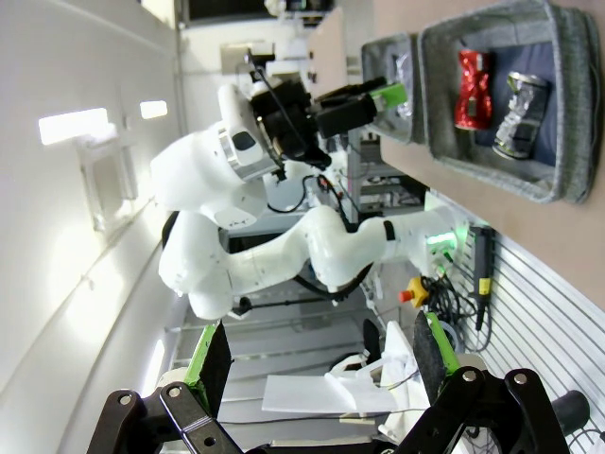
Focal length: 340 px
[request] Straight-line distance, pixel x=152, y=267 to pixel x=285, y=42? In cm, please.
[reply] About 388 centimetres.
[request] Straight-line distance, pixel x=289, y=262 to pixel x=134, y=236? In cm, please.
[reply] About 282 centimetres.
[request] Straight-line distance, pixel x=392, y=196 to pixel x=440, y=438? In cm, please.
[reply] About 229 centimetres.
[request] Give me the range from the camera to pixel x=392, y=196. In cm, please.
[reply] About 226 centimetres.
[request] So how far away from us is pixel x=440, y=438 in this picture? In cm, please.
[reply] About 7 centimetres.
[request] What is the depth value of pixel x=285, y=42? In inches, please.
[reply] About 191 inches.
